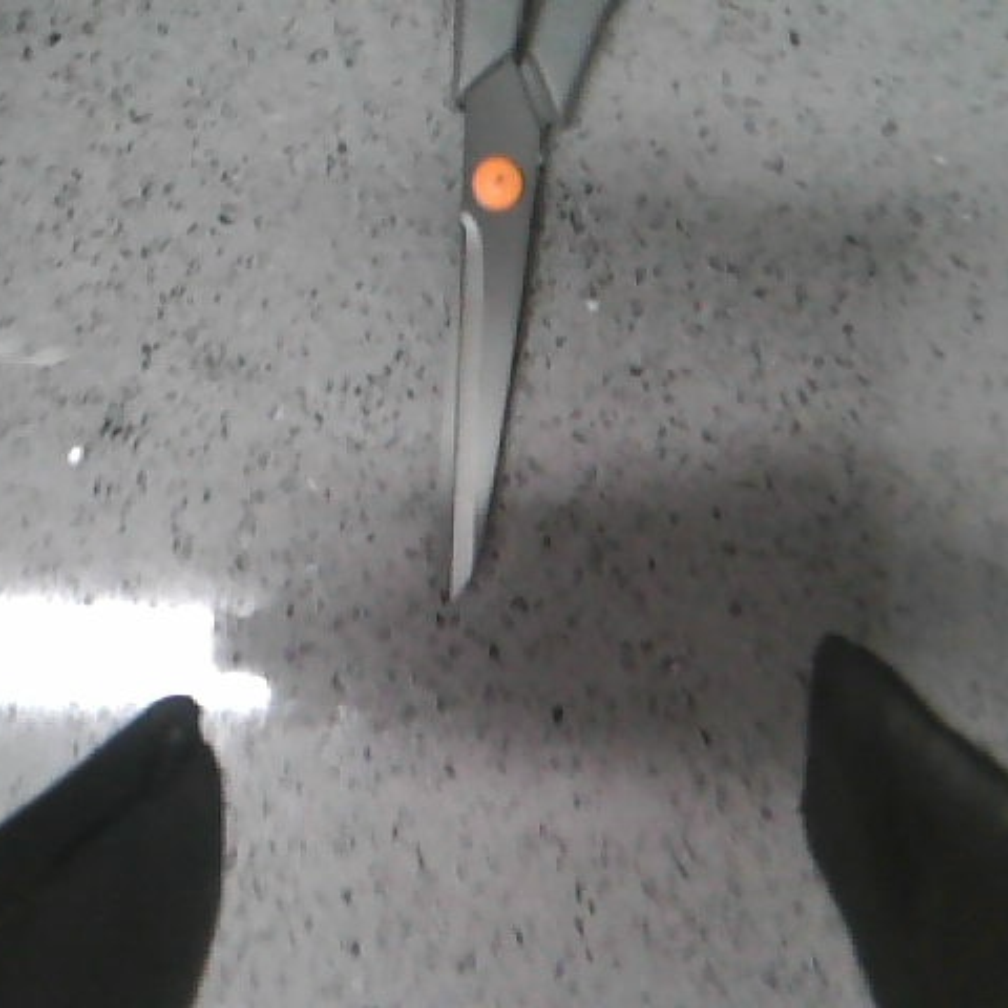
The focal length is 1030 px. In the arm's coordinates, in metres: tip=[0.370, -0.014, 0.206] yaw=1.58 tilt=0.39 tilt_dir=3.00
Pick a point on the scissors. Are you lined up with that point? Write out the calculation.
Scissors: pixel (521, 53)
Going straight down, the gripper lands at: (494, 650)
Offset right in the picture ≈ 0.008 m
Offset up in the picture ≈ 0.119 m
Picture right, in the arm's axes = (cos(yaw), sin(yaw)) = (cos(1.58), sin(1.58)) = (-0.009, 1.000)
Picture up, in the arm's axes = (-sin(yaw), cos(yaw)) = (-1.000, -0.009)
Move = offset right · picture right + offset up · picture up = 0.008 · (-0.009, 1.000) + 0.119 · (-1.000, -0.009) = (-0.119, 0.007) m
Target = tip + move = (0.370, -0.014) + (-0.119, 0.007) = (0.251, -0.007) m
Distance to move = √((-0.119)² + 0.007²) = 0.119 m
Lined up (within 0.02 m)? 0.119 ≥ 0.02, so no
